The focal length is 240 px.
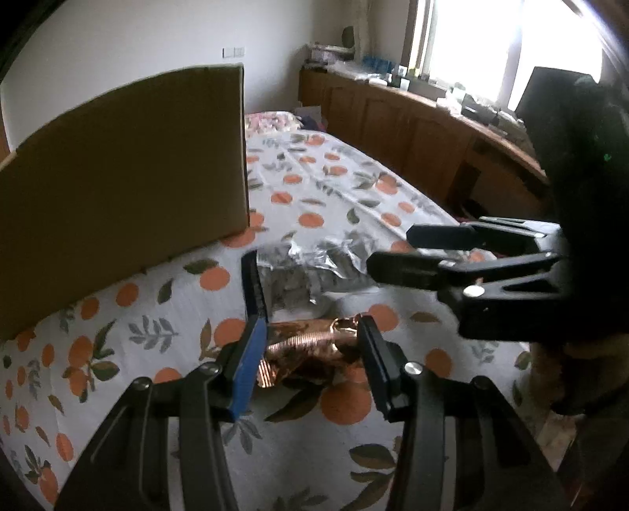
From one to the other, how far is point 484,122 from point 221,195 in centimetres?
156.6

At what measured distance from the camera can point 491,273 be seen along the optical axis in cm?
8.5

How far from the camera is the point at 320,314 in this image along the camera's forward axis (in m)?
0.137

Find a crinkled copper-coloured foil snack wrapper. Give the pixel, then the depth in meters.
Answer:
(311, 350), 0.113 meters

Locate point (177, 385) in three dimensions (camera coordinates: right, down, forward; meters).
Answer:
(-0.047, 0.044, 0.067)

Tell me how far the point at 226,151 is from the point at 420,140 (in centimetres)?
133.2

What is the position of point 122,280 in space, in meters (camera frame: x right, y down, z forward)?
(-0.145, 0.015, 0.142)

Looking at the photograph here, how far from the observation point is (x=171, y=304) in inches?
5.39

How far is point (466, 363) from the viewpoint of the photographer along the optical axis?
0.412 ft

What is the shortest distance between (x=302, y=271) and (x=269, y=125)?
1.141 meters

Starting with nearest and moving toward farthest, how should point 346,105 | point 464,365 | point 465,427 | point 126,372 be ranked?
1. point 465,427
2. point 126,372
3. point 464,365
4. point 346,105

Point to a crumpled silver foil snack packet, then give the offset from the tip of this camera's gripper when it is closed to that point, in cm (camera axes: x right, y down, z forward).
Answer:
(311, 267), offset (0.0, -3.1, 1.3)

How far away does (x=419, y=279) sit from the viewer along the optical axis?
0.112 metres

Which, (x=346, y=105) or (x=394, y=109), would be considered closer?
(x=394, y=109)

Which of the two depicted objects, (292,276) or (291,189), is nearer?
(292,276)

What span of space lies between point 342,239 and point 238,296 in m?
0.092

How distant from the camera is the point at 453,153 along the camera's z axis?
0.993 metres

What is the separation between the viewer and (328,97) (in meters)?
1.542

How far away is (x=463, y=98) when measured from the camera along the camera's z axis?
3.285ft
